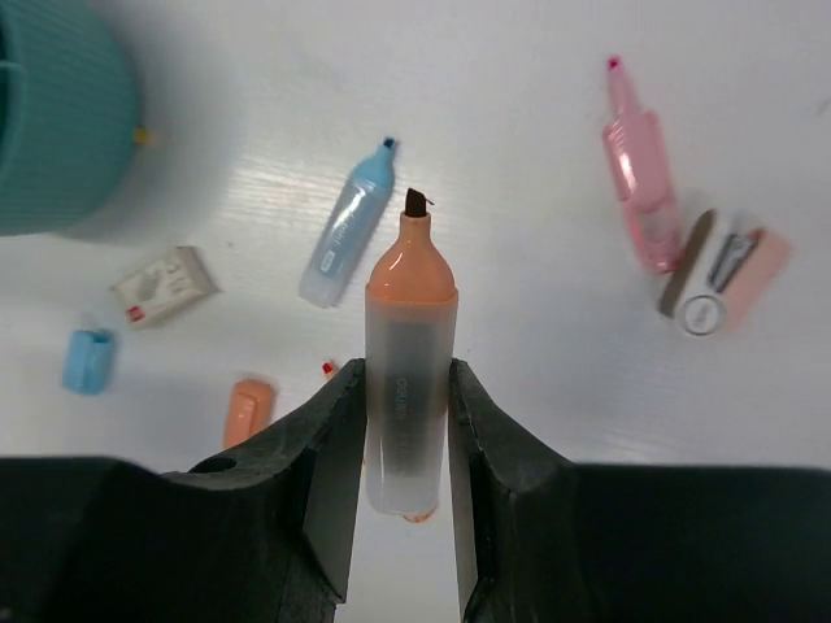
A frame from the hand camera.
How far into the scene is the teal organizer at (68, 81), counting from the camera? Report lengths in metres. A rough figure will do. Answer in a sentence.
The teal organizer at (68, 81) has a depth from the camera of 0.24 metres.

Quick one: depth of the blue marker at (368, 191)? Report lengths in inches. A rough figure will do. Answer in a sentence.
In camera coordinates, the blue marker at (368, 191) has a depth of 11 inches.

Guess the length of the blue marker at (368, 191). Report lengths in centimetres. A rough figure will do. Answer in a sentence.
Measured along its longest side, the blue marker at (368, 191) is about 10 centimetres.

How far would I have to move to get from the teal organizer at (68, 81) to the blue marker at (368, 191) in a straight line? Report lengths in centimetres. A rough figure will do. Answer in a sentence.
Going straight from the teal organizer at (68, 81) to the blue marker at (368, 191) covers 15 centimetres.

